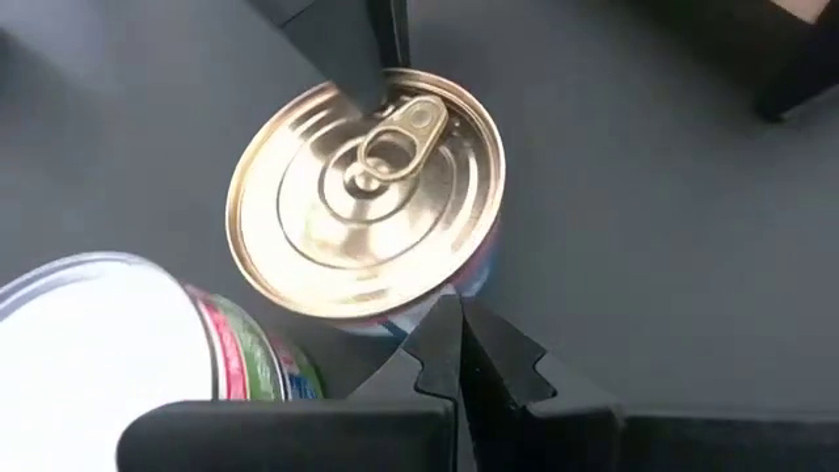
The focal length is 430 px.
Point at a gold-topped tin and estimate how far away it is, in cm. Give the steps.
Pixel: (365, 194)
Edge pixels: (226, 225), (503, 166)
Apparent size = √((503 − 226)² + (225 − 166)²) = 283 px
Real size ≈ 8.4 cm
Distance from the camera = focal length × real size ÷ apparent size = 430 × 8.4 ÷ 283 = 12.8 cm
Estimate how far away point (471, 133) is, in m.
0.129
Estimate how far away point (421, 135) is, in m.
0.129
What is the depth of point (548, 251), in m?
0.153
